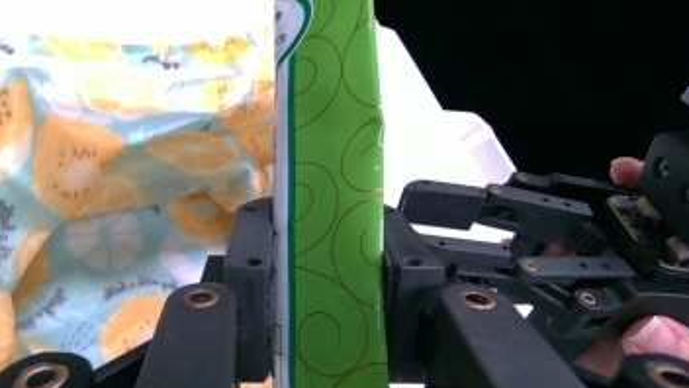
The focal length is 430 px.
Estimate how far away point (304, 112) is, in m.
0.090
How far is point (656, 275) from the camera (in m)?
0.171
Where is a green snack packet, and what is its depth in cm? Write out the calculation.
Position in the image: (335, 236)
Edges: (278, 235), (382, 235)
Apparent size = 382 − 278 = 104 px
True size ≈ 2.1 cm
Depth = focal length × true size ÷ apparent size = 430 × 2.1 ÷ 104 = 8.7 cm
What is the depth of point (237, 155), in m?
0.228
